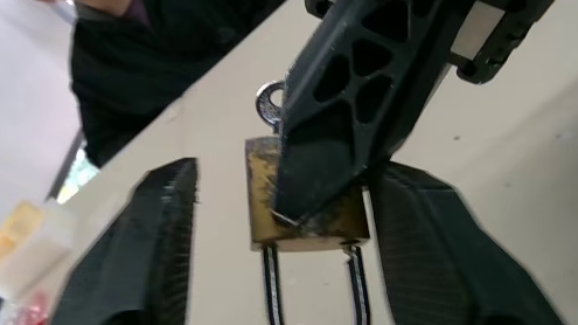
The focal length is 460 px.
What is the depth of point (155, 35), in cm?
87.9
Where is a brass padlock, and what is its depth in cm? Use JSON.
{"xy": [339, 226], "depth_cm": 8.9}
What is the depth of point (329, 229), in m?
0.088
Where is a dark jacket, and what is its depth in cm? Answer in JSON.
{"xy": [132, 68], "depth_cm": 88.4}
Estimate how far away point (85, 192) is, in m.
0.816
